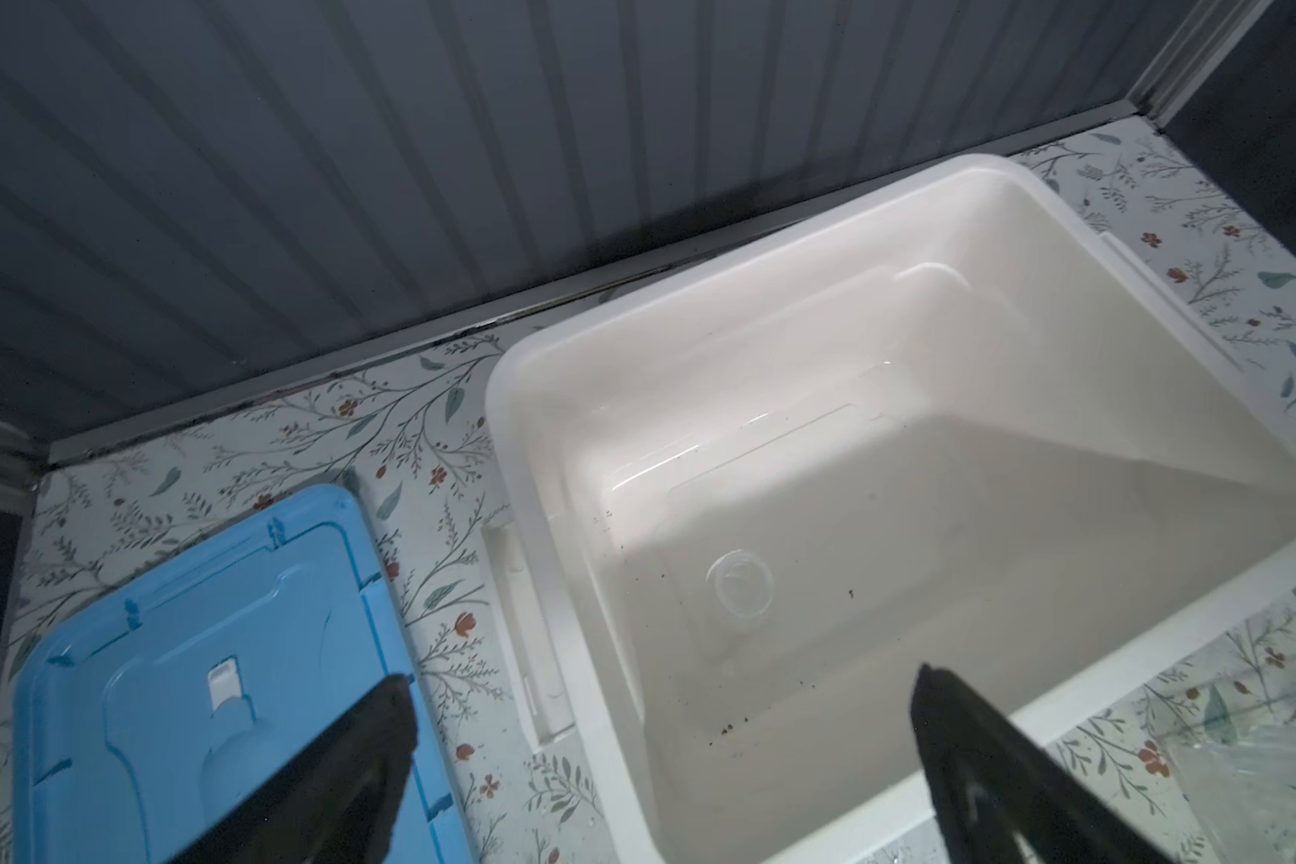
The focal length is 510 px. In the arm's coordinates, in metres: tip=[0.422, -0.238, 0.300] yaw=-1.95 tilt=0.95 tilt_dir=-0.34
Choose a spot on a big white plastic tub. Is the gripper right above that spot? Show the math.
Big white plastic tub: pixel (1041, 283)
Spot straight below the gripper: (682, 700)
Offset right in the picture ~ 0.213 m
Offset up in the picture ~ 0.197 m
Picture right, in the arm's axes = (cos(yaw), sin(yaw)) = (cos(-1.95), sin(-1.95)) = (-0.370, -0.929)
Picture up, in the arm's axes = (-sin(yaw), cos(yaw)) = (0.929, -0.370)
Move = offset right * picture right + offset up * picture up = 0.213 * (-0.370, -0.929) + 0.197 * (0.929, -0.370) = (0.104, -0.271) m
Goal = tip + move = (0.422, -0.238) + (0.104, -0.271) = (0.526, -0.509) m
Length of the move = sqrt(0.104**2 + (-0.271)**2) = 0.290 m
Lined up (within 0.02 m)? 0.290 >= 0.02, so no
